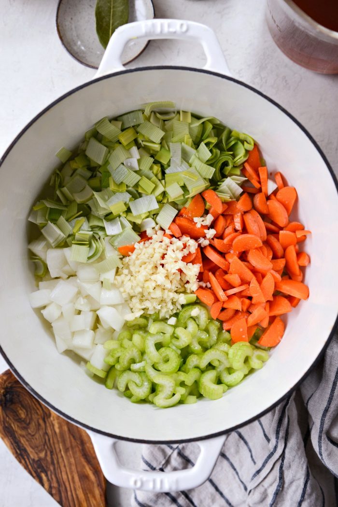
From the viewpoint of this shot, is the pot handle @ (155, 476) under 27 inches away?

Yes

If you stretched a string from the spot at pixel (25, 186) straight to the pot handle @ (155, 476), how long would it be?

~10.5 inches

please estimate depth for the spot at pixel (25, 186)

~22.4 inches

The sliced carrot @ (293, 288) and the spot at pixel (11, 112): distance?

~12.4 inches

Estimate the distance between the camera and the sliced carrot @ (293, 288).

~22.9 inches

